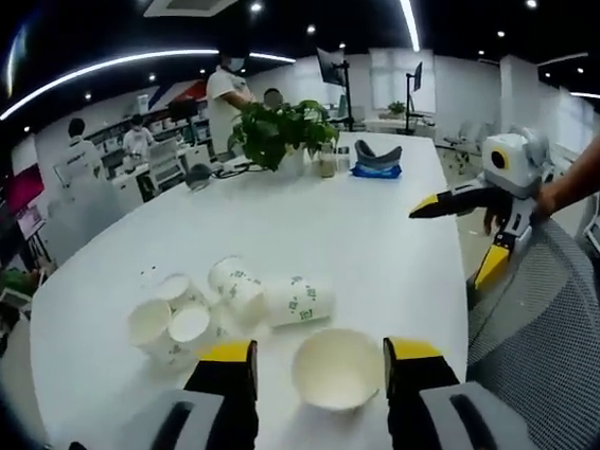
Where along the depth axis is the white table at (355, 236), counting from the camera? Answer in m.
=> ~0.446 m
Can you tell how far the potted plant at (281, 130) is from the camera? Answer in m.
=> ~0.691 m
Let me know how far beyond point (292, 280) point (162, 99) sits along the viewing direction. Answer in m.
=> ~3.996 m
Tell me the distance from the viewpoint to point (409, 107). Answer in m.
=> ~2.460 m
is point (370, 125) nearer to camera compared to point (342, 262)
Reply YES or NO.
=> NO
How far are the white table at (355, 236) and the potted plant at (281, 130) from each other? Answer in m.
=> ~0.450 m
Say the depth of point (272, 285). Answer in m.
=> ~0.261 m
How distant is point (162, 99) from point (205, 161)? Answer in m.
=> ~3.411 m
